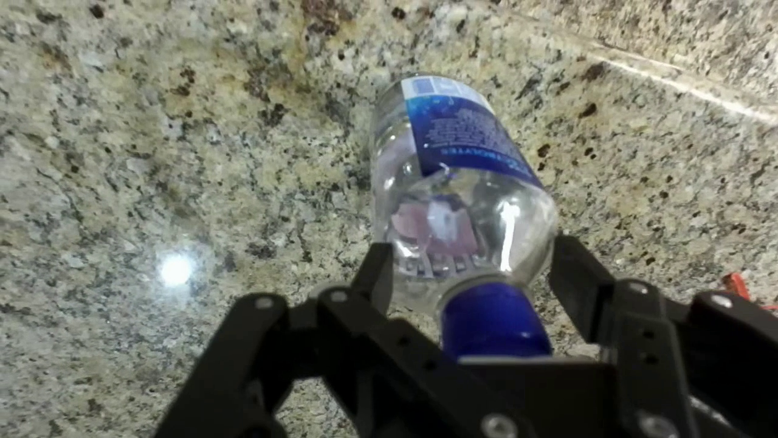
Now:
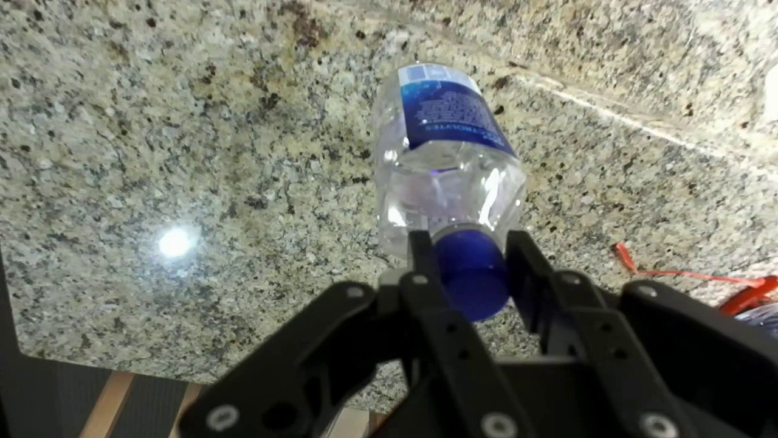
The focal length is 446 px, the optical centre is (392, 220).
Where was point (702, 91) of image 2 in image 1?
out of view
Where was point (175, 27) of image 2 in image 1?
[132, 16]
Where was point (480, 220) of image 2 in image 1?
moved
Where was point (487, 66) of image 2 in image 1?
[576, 49]
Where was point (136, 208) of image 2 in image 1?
[102, 266]
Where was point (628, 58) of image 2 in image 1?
[727, 36]
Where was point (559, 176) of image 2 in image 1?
[664, 194]
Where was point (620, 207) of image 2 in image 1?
[740, 228]
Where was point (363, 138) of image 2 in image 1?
hidden
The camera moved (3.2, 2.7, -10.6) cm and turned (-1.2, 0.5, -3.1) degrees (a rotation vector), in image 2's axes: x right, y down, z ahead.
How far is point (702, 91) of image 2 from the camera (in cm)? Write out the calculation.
In image 1: out of view, so can't triangulate
Depth: about 50.3 cm
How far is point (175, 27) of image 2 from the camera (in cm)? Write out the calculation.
In image 1: (132, 16)
Lens distortion: small
With the camera's turn undone = (132, 16) rotated by (1.2, -0.5, 3.1) degrees = (136, -11)
Disparity in x = 136 - 175 = -39 px
Pixels from centre = 136 - 392 = -256 px
Depth = (focal length * move right - pixels from centre * move ahead) / disparity = (446 * 3.2 - (-256) * (-10.6)) / (-39) = (1427.2 - 2713.6) / (-39) = -1286.4 / (-39) = 33.0 cm
